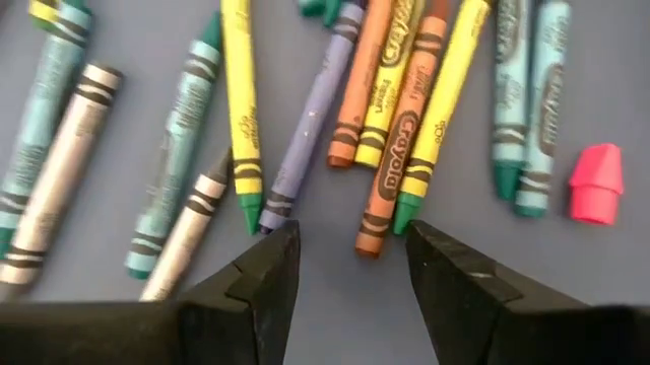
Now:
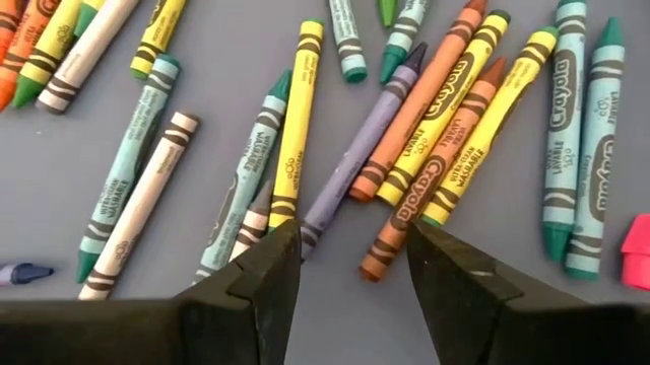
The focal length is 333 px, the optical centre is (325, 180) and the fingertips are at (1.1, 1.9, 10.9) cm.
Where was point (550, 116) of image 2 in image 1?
[495, 46]
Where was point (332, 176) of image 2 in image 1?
[296, 135]
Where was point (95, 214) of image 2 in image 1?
[7, 185]
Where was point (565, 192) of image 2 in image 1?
[514, 127]
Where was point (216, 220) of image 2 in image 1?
[151, 183]
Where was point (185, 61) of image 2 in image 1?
[97, 8]
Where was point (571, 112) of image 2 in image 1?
[517, 41]
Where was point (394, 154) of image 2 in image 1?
[361, 109]
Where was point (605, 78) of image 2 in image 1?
[552, 2]
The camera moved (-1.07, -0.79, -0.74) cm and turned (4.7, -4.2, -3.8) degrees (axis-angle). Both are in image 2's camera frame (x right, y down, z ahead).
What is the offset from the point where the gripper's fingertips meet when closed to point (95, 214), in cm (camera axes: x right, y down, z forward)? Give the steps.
Match in image 1: (7, 185)
Lens distortion: small
With the camera's turn undone = (7, 185) rotated by (-4.7, 4.2, 3.8) degrees = (50, 192)
Parallax in x = 50 − 95 = -45 px
Pixels from centre = 50 − 325 = -275 px
Depth = (focal length × move right − pixels from centre × move ahead) / parallax = (333 × (-1.07) − (-275) × (-0.74)) / (-45) = (-356.31 − 203.5) / (-45) = -559.81 / (-45) = 12.4 cm
Right of the camera = (x − centre x) × depth / focal length = (95 − 325) × 12.4 / 333 = -8.6 cm
Down from the camera = (y − centre y) × depth / focal length = (214 − 180) × 12.4 / 333 = 1.3 cm
Offset = (right, down, depth) − fingertips = (-8.6, 1.3, 12.4) − (1.1, 1.9, 10.9) = (-9.7, -0.6, 1.5) cm
If I closed now, would that point be between the fingertips? no
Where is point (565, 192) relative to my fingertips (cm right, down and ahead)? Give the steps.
Match in image 1: (514, 127)
Lens distortion: small
With the camera's turn undone = (514, 127) rotated by (-4.7, 4.2, 3.8) degrees = (548, 167)
Parallax in y = 167 − 192 = -25 px
Pixels from centre = 167 − 180 = -13 px
Depth = (focal length × move down − pixels from centre × move ahead) / parallax = (333 × (-0.79) − (-13) × (-0.74)) / (-25) = (-263.07 − 9.62) / (-25) = -272.69 / (-25) = 10.9 cm
Right of the camera = (x − centre x) × depth / focal length = (565 − 325) × 10.9 / 333 = 7.9 cm
Down from the camera = (y − centre y) × depth / focal length = (192 − 180) × 10.9 / 333 = 0.4 cm
Offset = (right, down, depth) − fingertips = (7.9, 0.4, 10.9) − (1.1, 1.9, 10.9) = (6.8, -1.5, 0.0) cm
If I closed now, would that point be between the fingertips? no
